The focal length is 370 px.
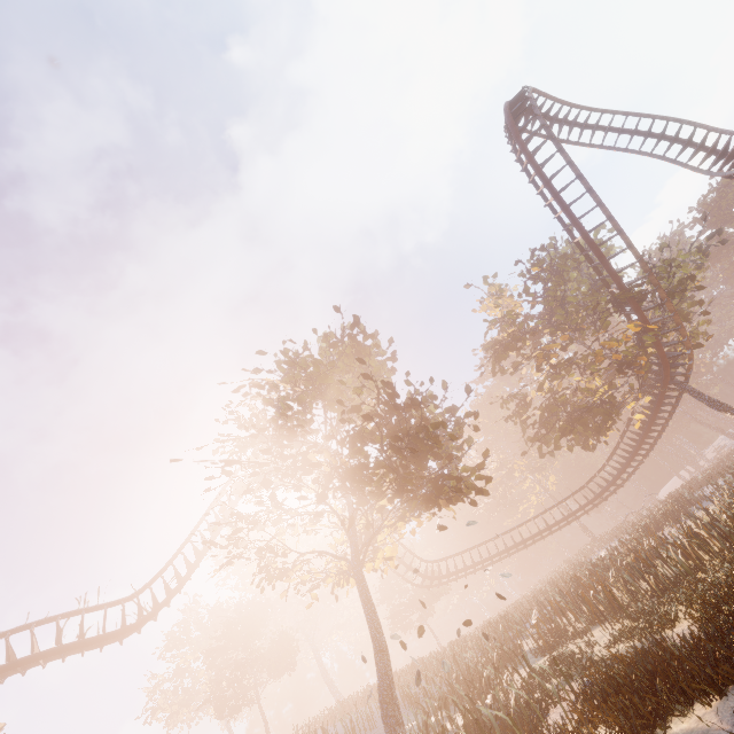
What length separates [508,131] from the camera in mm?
23344

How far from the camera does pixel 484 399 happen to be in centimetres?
6141

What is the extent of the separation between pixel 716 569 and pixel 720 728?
8567 millimetres

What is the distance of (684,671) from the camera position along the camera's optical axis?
21.8ft

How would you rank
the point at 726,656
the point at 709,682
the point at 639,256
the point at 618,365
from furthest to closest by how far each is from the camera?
1. the point at 618,365
2. the point at 639,256
3. the point at 726,656
4. the point at 709,682

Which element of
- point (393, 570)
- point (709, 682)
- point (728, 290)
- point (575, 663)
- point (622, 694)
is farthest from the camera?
point (728, 290)

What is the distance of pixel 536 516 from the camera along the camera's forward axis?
35.9m

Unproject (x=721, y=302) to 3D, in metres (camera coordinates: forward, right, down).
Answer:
(70.62, 68.31, -12.47)

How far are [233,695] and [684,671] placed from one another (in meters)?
43.5

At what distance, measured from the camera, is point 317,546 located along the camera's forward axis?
51500mm

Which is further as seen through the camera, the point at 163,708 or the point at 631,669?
the point at 163,708

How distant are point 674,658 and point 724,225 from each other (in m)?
76.3

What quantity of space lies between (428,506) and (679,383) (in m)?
19.6

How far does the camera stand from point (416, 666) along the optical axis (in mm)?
25719

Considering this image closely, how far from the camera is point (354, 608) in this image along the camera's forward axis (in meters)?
55.8

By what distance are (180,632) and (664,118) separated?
2902 inches

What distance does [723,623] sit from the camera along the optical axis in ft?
22.5

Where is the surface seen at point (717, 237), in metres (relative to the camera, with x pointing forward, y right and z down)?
(57.38, 54.78, -20.17)

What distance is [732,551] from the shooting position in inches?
440

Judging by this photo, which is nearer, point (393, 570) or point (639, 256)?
point (639, 256)

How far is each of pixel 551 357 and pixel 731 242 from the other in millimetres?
59795

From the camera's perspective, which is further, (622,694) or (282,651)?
(282,651)

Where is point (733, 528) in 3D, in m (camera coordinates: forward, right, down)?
(12.25, 12.23, 5.38)
